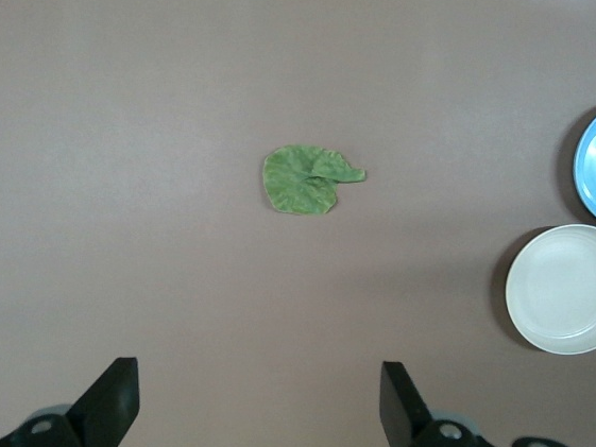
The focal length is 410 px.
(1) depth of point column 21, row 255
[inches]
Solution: Close to 24.0in.
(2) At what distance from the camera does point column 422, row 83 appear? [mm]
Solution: I'd estimate 610mm.
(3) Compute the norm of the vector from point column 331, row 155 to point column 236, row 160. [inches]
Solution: About 5.6in, straight-line.
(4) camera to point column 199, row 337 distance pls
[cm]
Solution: 62.9cm from the camera.
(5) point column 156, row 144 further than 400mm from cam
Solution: Yep
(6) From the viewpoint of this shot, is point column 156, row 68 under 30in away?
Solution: Yep
